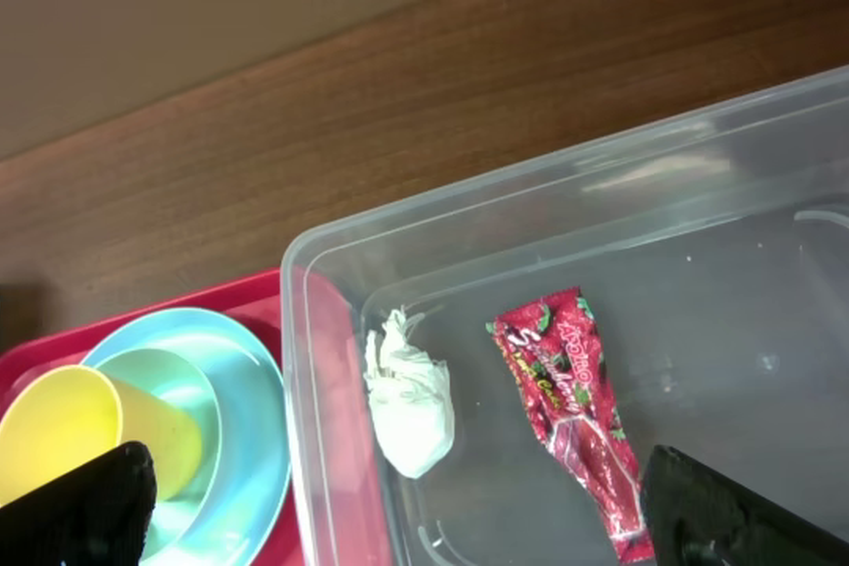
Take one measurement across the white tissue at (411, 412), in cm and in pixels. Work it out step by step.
Actual size ≈ 9.0 cm
Opposite edges: (397, 309), (421, 474)
Size in pixels = sqrt((421 - 397)^2 + (474 - 309)^2) = 167 px
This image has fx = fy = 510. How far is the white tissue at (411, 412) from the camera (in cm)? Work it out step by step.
Distance from the camera = focal length * actual size / size in pixels = 510 * 9.0 / 167 = 27.5 cm
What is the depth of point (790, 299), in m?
0.270
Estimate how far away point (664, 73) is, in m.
0.345
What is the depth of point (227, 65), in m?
0.444
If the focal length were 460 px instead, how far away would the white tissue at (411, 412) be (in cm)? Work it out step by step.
Distance from the camera = focal length * actual size / size in pixels = 460 * 9.0 / 167 = 24.8 cm
